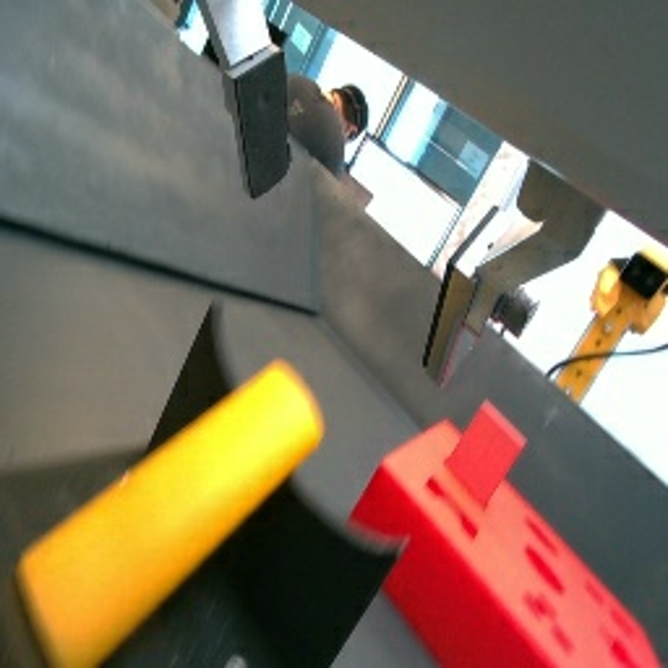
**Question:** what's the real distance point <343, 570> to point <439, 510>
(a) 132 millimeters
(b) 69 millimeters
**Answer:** (a) 132 millimeters

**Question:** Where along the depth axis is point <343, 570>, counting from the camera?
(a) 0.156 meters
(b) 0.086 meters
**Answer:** (a) 0.156 meters

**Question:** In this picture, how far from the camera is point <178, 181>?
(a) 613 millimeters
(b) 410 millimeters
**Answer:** (b) 410 millimeters

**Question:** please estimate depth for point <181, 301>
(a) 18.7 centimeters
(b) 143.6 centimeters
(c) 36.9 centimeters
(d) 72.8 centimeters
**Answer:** (c) 36.9 centimeters

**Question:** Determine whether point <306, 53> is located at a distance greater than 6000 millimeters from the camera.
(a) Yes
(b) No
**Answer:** (b) No

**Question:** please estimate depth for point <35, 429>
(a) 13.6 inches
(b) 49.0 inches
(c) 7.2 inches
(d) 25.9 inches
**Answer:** (c) 7.2 inches

